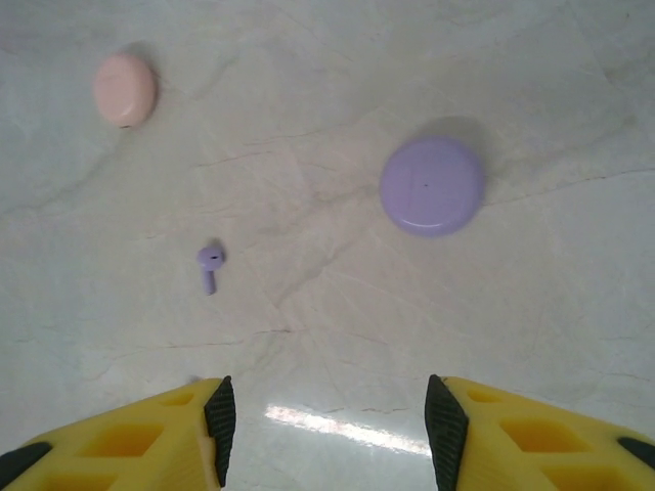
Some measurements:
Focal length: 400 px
If the camera swivels sideways, in which direction, left or right, is the earbud at (210, 263) lost before it is ever centred?
Answer: Right
What sign is the pink case at (125, 90)'s horizontal offset from centre if leftward counts as positive, negative or positive?
Answer: Positive
